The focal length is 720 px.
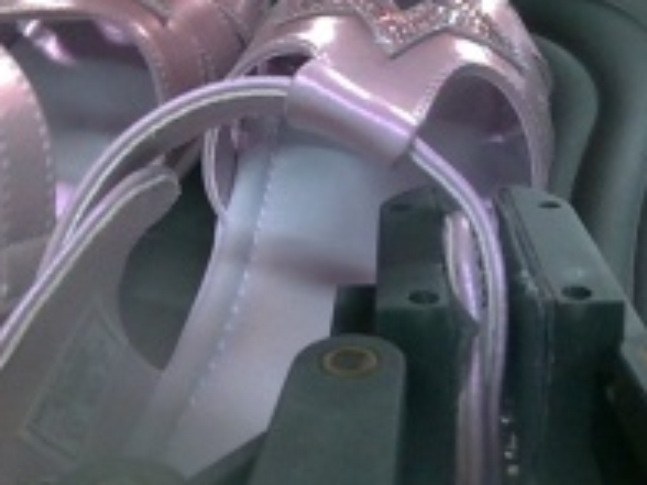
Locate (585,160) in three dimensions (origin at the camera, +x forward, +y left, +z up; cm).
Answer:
(19.8, -7.6, 2.4)

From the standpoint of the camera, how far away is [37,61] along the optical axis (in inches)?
7.51

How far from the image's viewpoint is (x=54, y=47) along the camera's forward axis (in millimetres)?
190

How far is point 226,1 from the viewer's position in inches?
7.75

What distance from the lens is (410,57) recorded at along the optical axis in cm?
11.3

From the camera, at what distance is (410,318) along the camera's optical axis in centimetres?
7.7

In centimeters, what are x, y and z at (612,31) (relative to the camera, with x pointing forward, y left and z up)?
(22.1, -9.4, 6.9)

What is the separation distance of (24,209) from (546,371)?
0.07 m

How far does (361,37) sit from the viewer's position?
11.6cm

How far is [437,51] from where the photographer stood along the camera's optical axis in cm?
11.6

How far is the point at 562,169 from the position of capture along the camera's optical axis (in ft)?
0.65

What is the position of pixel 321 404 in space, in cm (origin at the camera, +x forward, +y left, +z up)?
(6.4, 0.0, -1.4)

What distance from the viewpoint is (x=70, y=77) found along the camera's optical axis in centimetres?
19.2

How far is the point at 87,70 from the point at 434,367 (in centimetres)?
14.7
